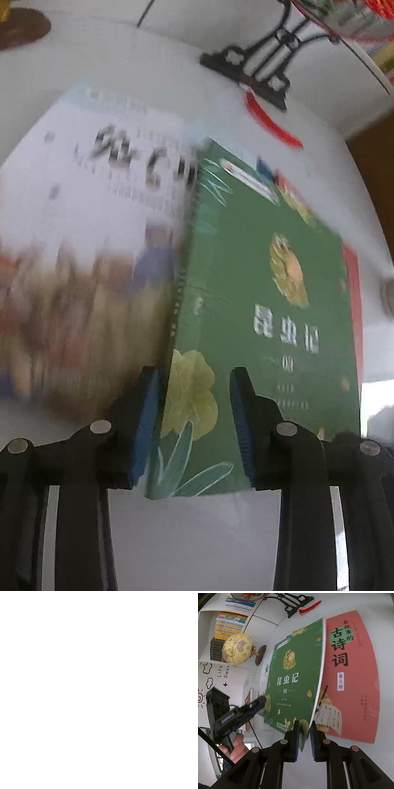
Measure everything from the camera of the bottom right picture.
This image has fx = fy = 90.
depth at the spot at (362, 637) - 9.5 centimeters
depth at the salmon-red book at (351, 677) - 10.4 centimeters
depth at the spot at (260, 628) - 42.8 centimeters
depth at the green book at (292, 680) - 15.8 centimeters
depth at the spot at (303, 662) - 14.5 centimeters
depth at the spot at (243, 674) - 180.9 centimeters
